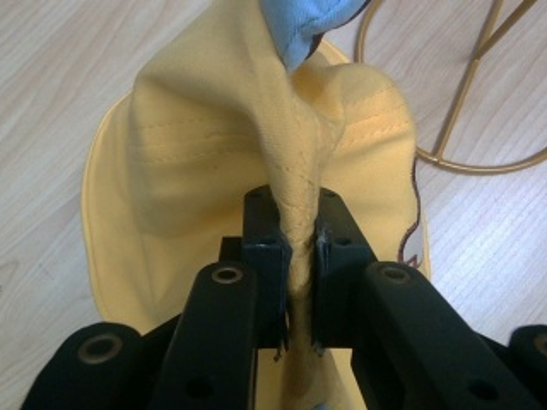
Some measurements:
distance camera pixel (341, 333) 8.4 cm
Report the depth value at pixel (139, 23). 26.7 cm
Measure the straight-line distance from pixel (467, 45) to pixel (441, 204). 11.5 cm
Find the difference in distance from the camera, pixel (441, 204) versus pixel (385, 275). 17.3 cm
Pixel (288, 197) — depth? 8.6 cm
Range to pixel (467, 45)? 26.4 cm
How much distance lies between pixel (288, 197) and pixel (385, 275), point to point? 2.7 cm
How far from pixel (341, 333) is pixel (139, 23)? 27.1 cm
